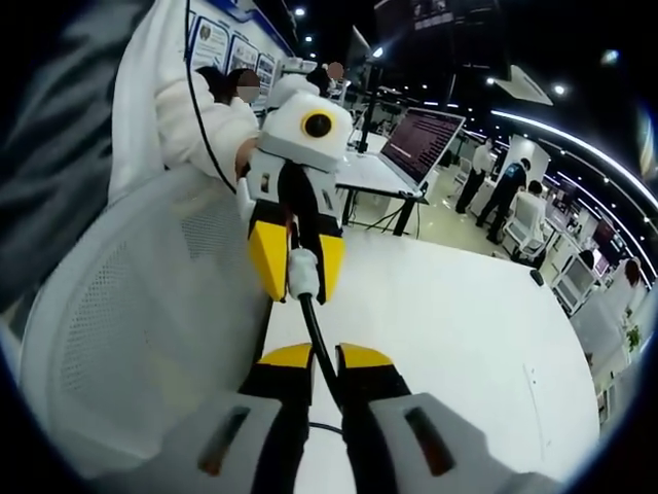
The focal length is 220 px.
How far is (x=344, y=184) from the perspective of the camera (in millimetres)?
481

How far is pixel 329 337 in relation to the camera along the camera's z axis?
323mm

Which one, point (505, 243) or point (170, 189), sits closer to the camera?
point (170, 189)

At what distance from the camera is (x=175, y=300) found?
18.4 centimetres

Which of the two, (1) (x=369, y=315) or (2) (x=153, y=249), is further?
(1) (x=369, y=315)

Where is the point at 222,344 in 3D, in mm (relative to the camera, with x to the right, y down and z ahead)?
(-140, 127, 240)

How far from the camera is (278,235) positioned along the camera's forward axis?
0.434 feet

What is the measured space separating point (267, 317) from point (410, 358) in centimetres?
25.4

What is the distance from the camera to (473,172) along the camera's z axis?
116.04 inches

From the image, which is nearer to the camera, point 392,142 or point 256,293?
point 256,293

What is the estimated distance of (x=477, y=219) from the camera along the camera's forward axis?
3149 mm

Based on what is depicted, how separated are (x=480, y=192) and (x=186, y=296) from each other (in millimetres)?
4445

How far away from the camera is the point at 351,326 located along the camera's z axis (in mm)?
347

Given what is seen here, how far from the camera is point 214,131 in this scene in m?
0.218

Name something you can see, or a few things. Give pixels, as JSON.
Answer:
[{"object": "cable gland", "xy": [301, 274]}, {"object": "black cable", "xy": [315, 327]}]

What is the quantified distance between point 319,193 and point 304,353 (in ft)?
0.407

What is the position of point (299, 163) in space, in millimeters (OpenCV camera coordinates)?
(-26, -75, 180)

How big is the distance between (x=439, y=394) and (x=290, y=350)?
12.36 inches
